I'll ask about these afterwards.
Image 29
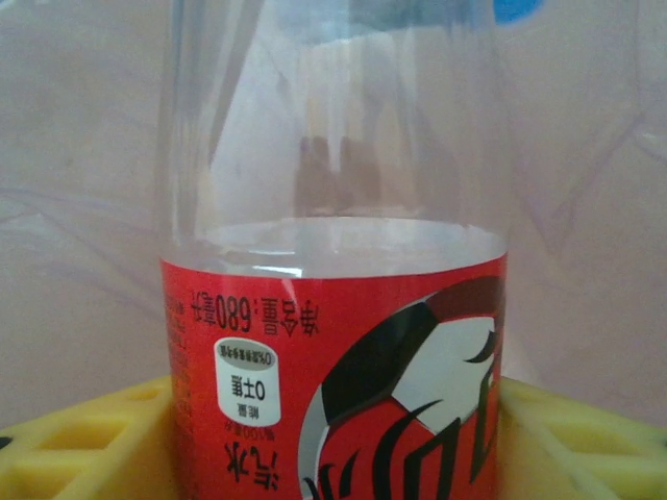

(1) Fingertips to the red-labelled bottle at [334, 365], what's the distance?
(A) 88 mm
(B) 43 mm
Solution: B
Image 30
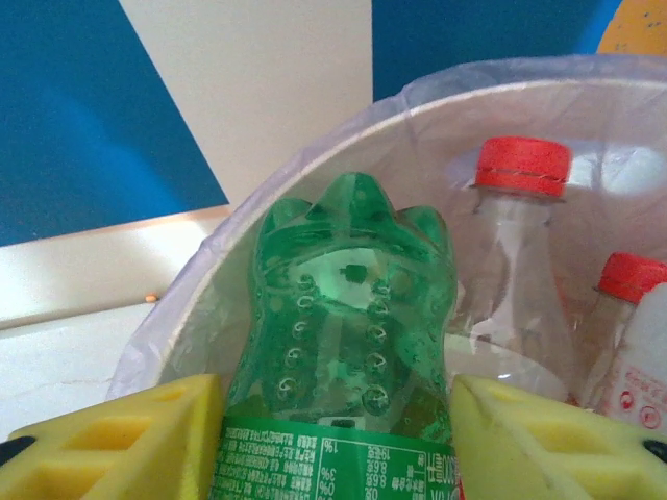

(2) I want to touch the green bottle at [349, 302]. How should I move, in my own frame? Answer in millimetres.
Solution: 3 mm right, 18 mm up and 12 mm forward
